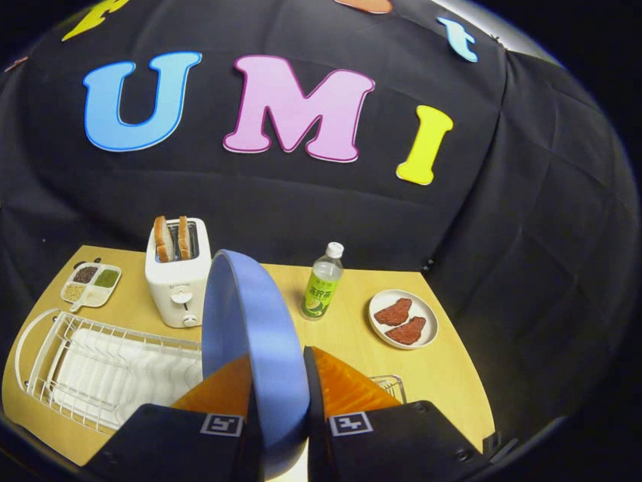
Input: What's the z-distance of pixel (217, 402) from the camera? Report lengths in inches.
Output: 2.8
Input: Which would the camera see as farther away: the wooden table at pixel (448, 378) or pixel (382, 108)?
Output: pixel (382, 108)
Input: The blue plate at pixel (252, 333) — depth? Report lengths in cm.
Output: 9.4
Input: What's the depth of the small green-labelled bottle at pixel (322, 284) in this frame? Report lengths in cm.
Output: 46.8
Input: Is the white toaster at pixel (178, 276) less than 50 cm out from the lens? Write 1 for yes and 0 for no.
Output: 1
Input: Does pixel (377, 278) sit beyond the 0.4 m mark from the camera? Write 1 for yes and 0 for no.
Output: 1
